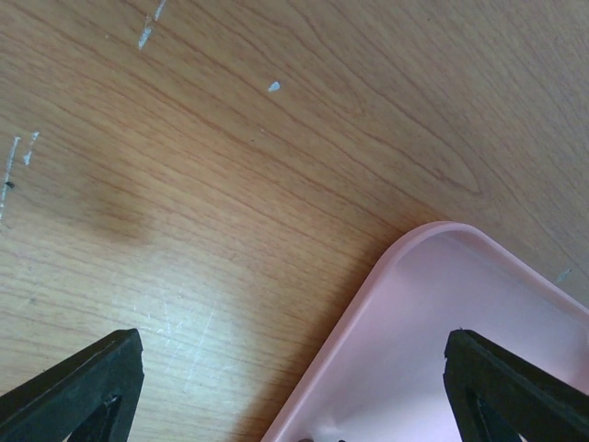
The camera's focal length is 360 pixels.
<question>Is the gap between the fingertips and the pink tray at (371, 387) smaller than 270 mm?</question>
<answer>Yes</answer>
